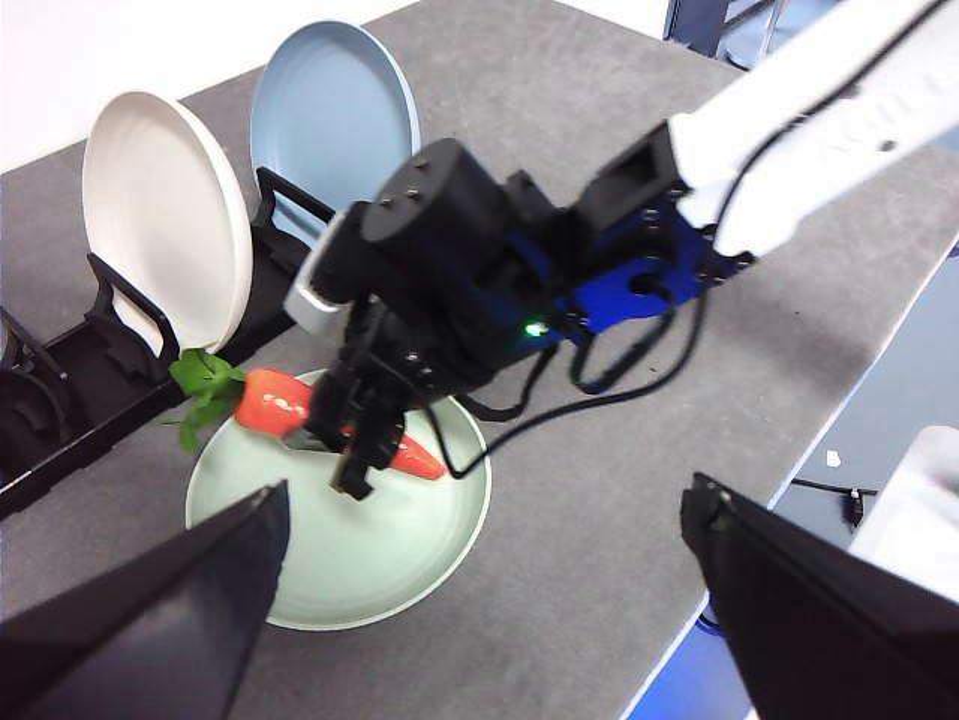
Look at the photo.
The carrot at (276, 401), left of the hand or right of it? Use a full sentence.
Compared with the jaws, the carrot at (276, 401) is off to the left.

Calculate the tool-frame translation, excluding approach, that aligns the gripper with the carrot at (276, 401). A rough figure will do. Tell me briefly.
You'd move 0.15 m left and 0.12 m down.

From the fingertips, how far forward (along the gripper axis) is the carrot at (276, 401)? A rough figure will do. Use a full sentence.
To be level with the carrot at (276, 401), the gripper must still advance 0.31 m.

